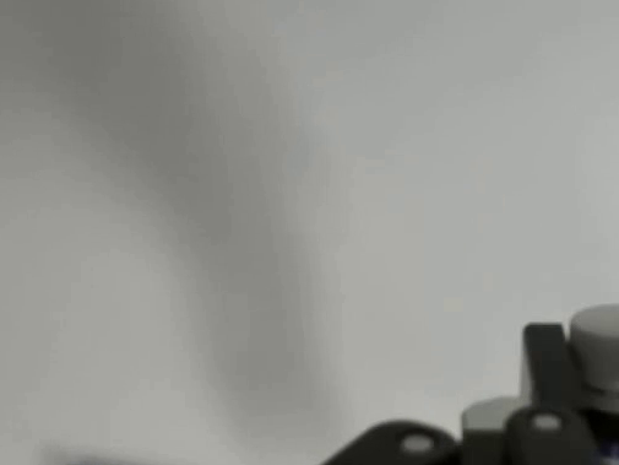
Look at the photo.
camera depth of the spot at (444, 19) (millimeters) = 233
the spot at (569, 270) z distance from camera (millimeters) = 245
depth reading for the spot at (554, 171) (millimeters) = 242
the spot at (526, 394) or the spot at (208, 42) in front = spot at (526, 394)
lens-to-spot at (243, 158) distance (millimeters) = 226
